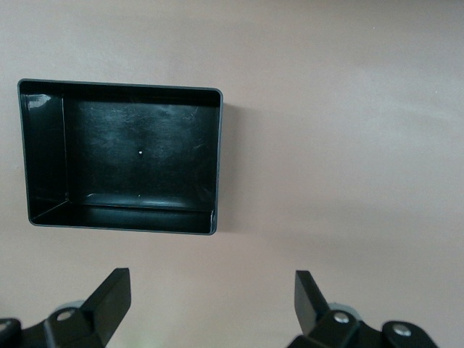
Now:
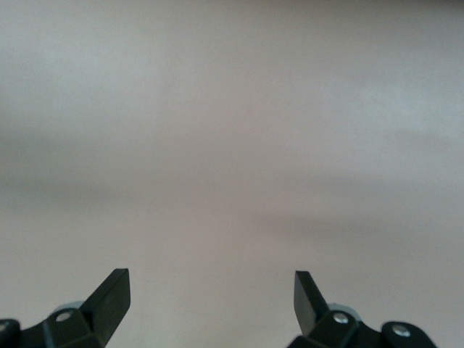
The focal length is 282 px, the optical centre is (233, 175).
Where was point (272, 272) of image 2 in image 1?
[274, 248]
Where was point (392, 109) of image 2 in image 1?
[391, 88]
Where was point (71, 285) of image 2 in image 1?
[78, 255]
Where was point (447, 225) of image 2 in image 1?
[447, 204]
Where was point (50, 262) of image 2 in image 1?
[59, 232]
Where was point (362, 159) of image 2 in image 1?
[362, 137]
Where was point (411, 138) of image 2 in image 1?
[410, 117]
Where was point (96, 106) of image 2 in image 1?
[109, 81]
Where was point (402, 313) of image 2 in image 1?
[403, 294]
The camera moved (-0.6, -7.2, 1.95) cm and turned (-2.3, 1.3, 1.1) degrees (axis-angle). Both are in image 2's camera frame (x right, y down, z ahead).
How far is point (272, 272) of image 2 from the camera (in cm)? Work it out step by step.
Match in image 1: (274, 248)
Lens distortion: small
Without the rotation = (274, 248) rotated by (2.3, -1.3, -1.1) degrees = (268, 235)
Parallax in y = 235 - 272 = -37 px
Pixels from centre = 235 - 175 = 60 px
Depth = (focal length * move down - pixels from centre * move ahead) / parallax = (282 * (-7.2) - 60 * 1.95) / (-37) = (-2030.4 - 117) / (-37) = -2147.4 / (-37) = 58.0 cm
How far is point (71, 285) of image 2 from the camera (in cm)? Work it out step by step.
Match in image 1: (78, 255)
Lens distortion: small
Without the rotation = (78, 255) rotated by (2.3, -1.3, -1.1) degrees = (73, 247)
Parallax in y = 247 - 285 = -38 px
Pixels from centre = 247 - 175 = 72 px
Depth = (focal length * move down - pixels from centre * move ahead) / parallax = (282 * (-7.2) - 72 * 1.95) / (-38) = (-2030.4 - 140.4) / (-38) = -2170.8 / (-38) = 57.1 cm
